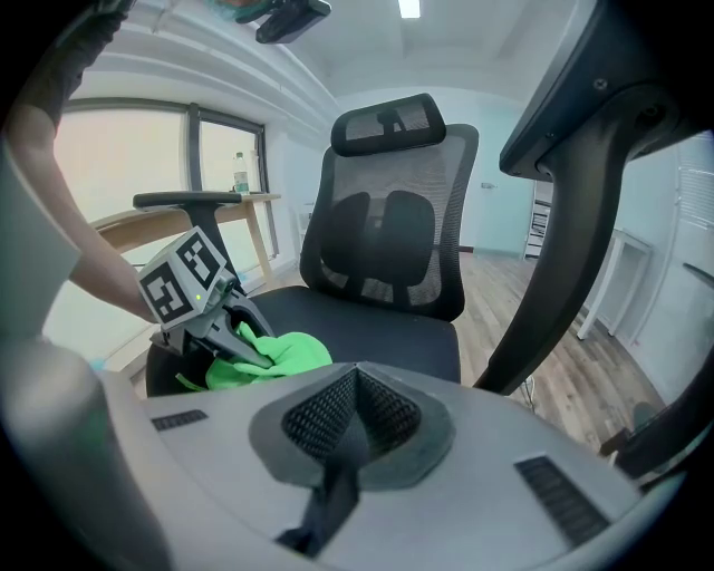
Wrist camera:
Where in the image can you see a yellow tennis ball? There isn't a yellow tennis ball in this view.
What's the length of the vector from pixel (476,313) to the cloth at (292,350)? Give it in centimeters. Use a full sentence. In the real scene, pixel (476,313) and the cloth at (292,350) are separated by 121.1 cm, point to point.
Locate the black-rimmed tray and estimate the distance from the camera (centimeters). This photo doesn't show any black-rimmed tray.
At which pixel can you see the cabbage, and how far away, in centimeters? I don't see the cabbage anywhere in the frame.
